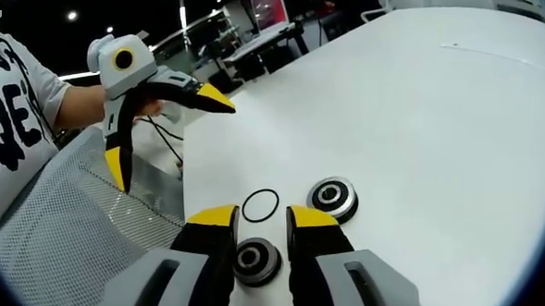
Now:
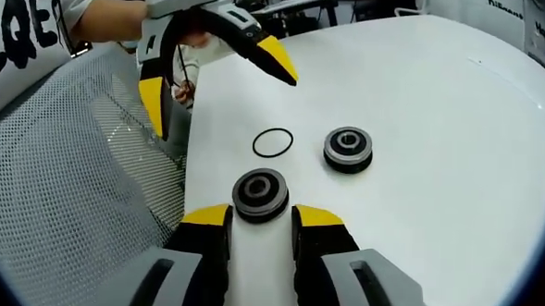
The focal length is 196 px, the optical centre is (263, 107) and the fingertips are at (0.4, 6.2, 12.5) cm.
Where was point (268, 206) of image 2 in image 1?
[261, 273]
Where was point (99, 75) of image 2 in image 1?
[88, 160]
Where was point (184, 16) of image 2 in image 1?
[135, 92]
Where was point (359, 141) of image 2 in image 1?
[340, 193]
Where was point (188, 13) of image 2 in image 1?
[137, 89]
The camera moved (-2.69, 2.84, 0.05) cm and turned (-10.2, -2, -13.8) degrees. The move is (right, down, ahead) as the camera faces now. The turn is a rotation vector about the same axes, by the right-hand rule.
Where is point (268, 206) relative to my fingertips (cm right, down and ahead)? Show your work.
Match in image 1: (261, 273)
Lens distortion: too large to triangulate
Estimated depth ~ 12.3 cm
Right of the camera ~ 0.4 cm
Down from the camera ~ 6.8 cm
From the fingertips = (right, down, depth) - fingertips = (0.4, 6.8, 12.3) - (0.4, 6.2, 12.5) = (0.0, 0.6, -0.2) cm
Would closing now pinch that exact spot? yes
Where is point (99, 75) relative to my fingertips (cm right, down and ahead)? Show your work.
Match in image 1: (88, 160)
Lens distortion: too large to triangulate
Estimated depth ~ 18.4 cm
Right of the camera ~ -21.1 cm
Down from the camera ~ -4.2 cm
From the fingertips = (right, down, depth) - fingertips = (-21.1, -4.2, 18.4) - (0.4, 6.2, 12.5) = (-21.5, -10.4, 5.9) cm
Would closing now pinch that exact spot? no
